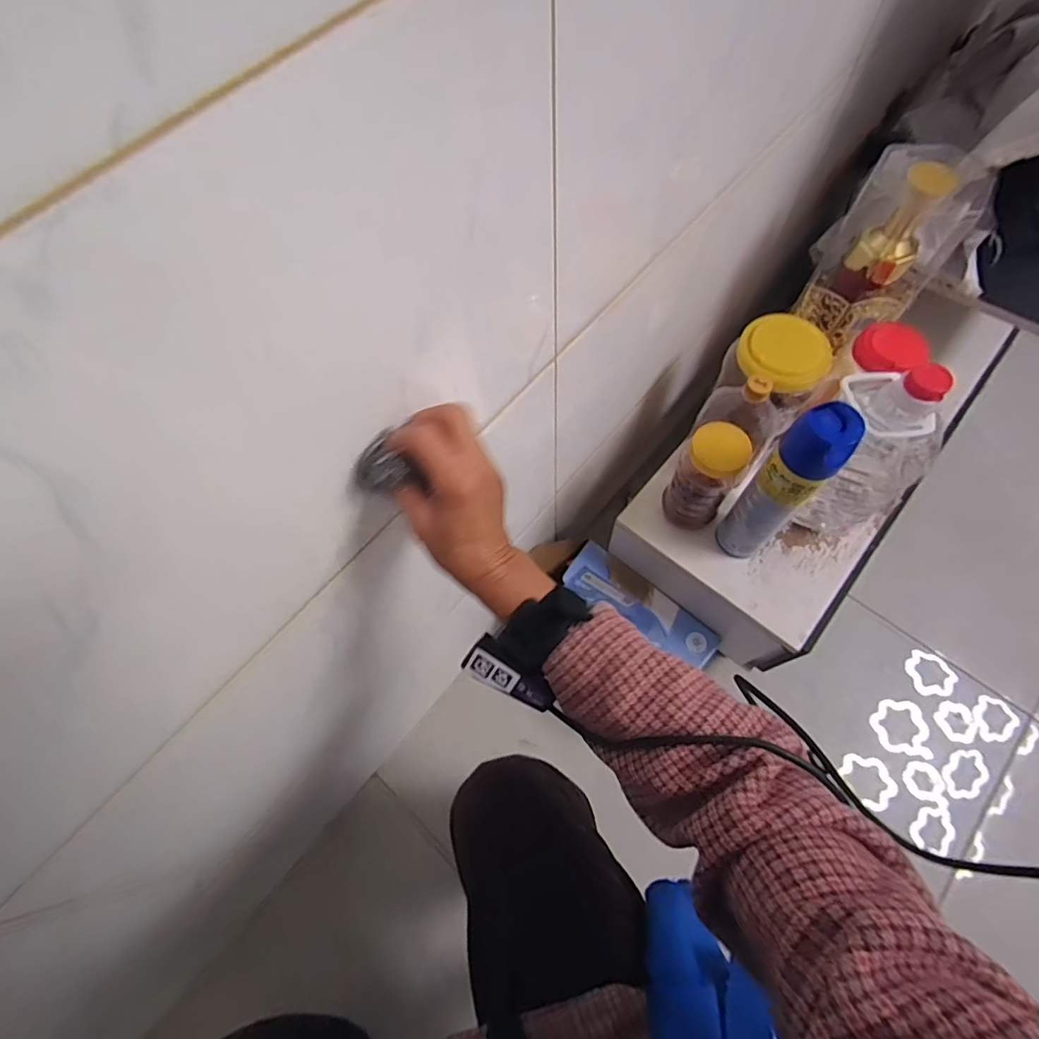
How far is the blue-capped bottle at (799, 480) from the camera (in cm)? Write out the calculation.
Endpoints: (854, 408), (719, 547)
True span ≈ 23.5 cm
Apparent span = √((854 - 719)² + (547 - 408)²) = 194 px
Focal length ≈ 530 px
Depth = focal length × true span / apparent span = 530 × 23.5 / 194 = 64.2 cm
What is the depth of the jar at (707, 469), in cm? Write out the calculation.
Endpoints: (735, 425), (672, 523)
True span ≈ 15.7 cm
Apparent span = √((735 - 672)² + (523 - 425)²) = 117 px
Depth = focal length × true span / apparent span = 530 × 15.7 / 117 = 71.1 cm
